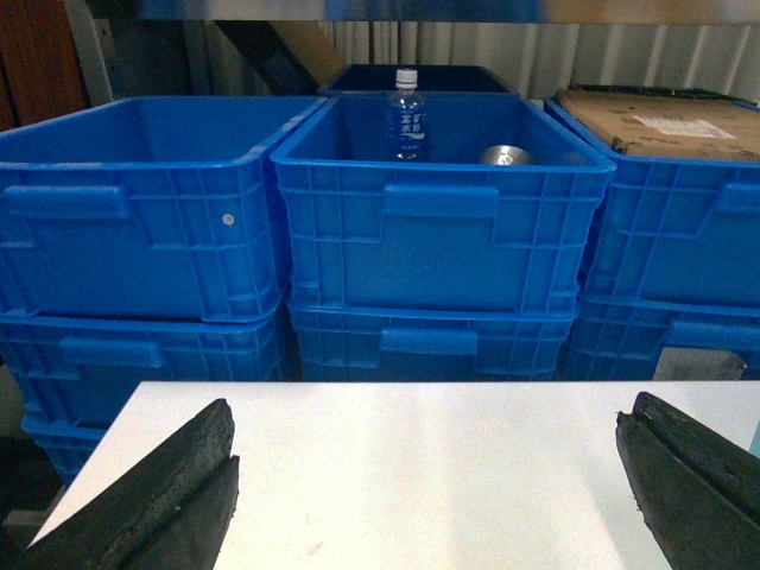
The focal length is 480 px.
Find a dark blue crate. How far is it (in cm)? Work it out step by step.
Position in the image: (449, 232)
Edges: (282, 195), (596, 207)
Span in pixels = sqrt((596 - 282)**2 + (207 - 195)**2) = 314 px
Real span ~ 29.2 cm
Depth = focal length * real span / span in pixels = 480 * 29.2 / 314 = 44.6 cm
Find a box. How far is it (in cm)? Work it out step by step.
Position in the image: (349, 344)
Edges: (299, 341), (557, 351)
Span in pixels = sqrt((557 - 299)**2 + (351 - 341)**2) = 258 px
Real span ~ 28.4 cm
Depth = focal length * real span / span in pixels = 480 * 28.4 / 258 = 52.8 cm
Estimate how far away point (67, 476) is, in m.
0.596
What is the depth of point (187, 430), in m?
0.086
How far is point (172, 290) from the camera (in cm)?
46.2
